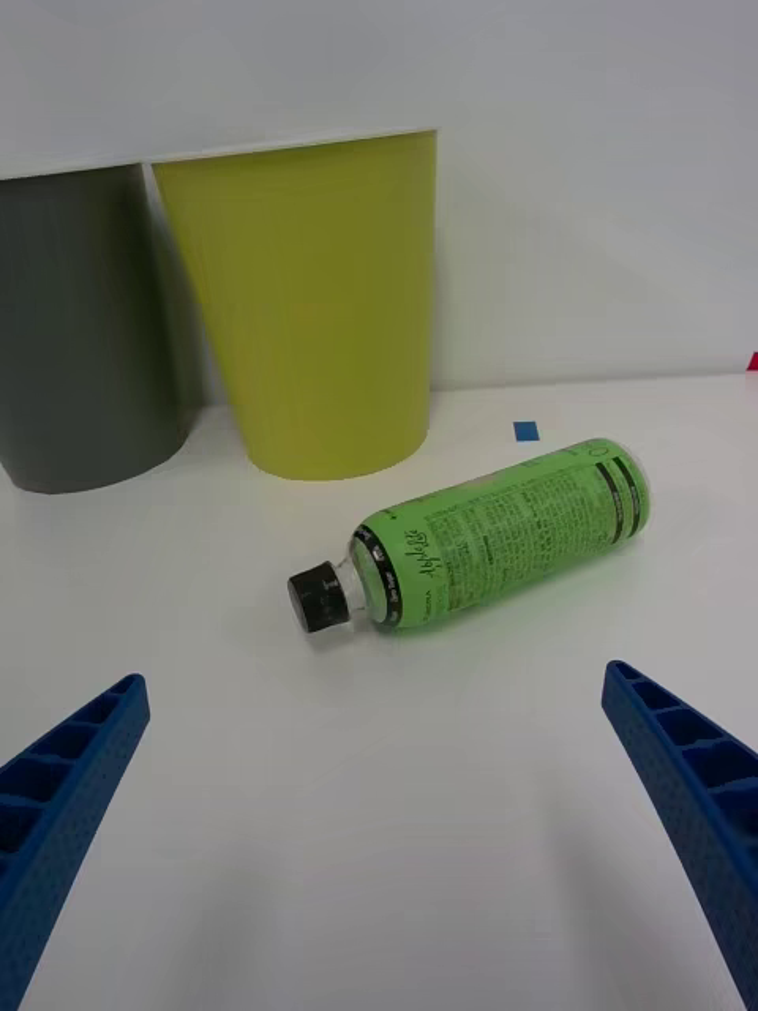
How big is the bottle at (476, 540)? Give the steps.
Physical size ≈ 20.5 cm
Opposite edges: (294, 607), (645, 479)
Size in pixels = √((645 - 294)² + (607 - 479)²) = 374 px
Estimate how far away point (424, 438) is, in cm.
52.6
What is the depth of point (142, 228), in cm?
46.2
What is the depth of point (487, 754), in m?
0.264
